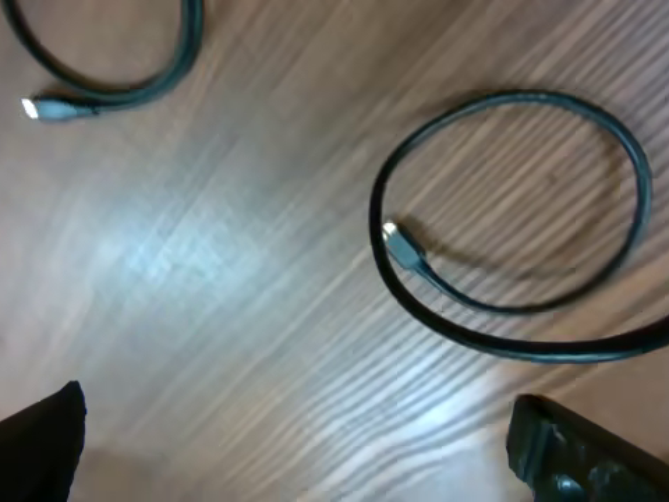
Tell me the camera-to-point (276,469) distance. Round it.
~0.36 metres
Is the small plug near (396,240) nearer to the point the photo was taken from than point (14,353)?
yes
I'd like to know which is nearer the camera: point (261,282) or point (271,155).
point (271,155)
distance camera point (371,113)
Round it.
~0.22 metres
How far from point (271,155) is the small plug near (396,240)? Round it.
~0.08 metres
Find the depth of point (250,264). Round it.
~0.28 metres
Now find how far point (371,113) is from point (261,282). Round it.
~0.12 metres
